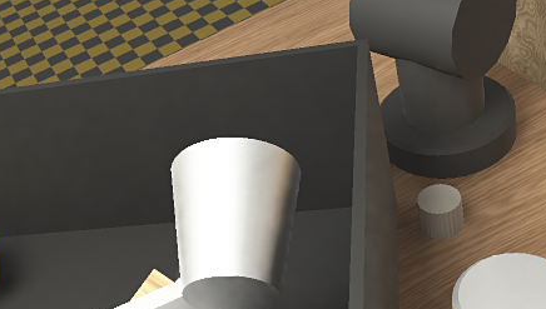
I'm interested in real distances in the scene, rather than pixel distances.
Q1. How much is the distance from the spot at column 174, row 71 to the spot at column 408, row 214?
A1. Measured in 3D, the distance from the spot at column 174, row 71 to the spot at column 408, row 214 is 236 millimetres.

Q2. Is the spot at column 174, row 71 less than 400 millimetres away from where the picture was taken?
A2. No.

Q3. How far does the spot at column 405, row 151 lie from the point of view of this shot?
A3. The distance between the camera and the spot at column 405, row 151 comes out to 755 millimetres.

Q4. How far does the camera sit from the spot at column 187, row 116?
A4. In camera coordinates, the spot at column 187, row 116 has a depth of 704 millimetres.

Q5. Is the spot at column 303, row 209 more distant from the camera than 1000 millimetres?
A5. No.

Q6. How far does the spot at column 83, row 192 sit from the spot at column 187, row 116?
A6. Between the spot at column 187, row 116 and the spot at column 83, row 192, the distance is 141 millimetres.

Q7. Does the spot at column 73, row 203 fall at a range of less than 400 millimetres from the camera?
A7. No.

